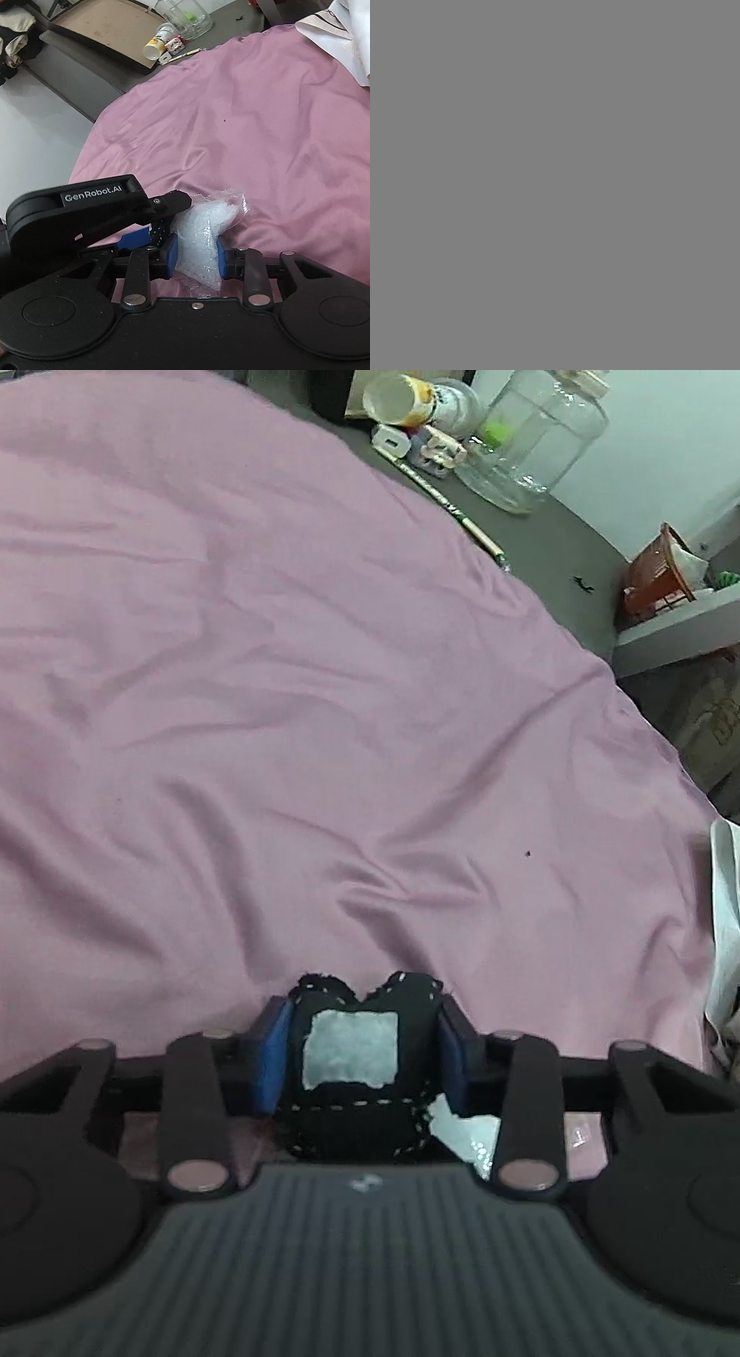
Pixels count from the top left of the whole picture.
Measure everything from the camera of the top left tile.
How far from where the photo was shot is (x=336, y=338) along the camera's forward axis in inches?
1.24

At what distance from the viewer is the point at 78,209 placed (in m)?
0.090

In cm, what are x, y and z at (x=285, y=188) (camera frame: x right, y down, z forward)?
(7.6, 0.3, 14.9)

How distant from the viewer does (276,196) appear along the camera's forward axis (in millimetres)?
152

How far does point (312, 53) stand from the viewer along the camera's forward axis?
180 millimetres

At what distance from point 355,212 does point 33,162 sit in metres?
1.521

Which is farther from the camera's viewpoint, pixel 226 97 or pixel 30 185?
pixel 30 185

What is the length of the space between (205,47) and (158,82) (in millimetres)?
193

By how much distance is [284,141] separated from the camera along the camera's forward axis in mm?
169

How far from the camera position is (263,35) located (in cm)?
24.7

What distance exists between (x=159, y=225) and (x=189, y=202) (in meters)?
0.027

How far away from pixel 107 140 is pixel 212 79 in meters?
0.249

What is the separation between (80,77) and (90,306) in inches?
55.37

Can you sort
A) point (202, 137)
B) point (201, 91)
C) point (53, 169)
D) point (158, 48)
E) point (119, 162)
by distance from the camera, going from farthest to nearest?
point (53, 169) > point (158, 48) > point (119, 162) > point (201, 91) > point (202, 137)

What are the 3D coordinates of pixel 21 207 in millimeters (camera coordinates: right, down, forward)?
(-75, 10, 75)

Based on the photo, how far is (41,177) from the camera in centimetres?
118.1

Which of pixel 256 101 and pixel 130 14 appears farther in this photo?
pixel 130 14

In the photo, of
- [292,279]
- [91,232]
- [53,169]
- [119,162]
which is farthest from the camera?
[53,169]

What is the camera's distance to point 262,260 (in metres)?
0.082

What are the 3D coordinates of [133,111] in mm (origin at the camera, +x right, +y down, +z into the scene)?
(-104, -145, 395)

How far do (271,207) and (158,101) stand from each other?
0.937ft

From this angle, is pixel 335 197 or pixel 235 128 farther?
pixel 235 128

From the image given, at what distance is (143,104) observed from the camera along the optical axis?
38.1 centimetres
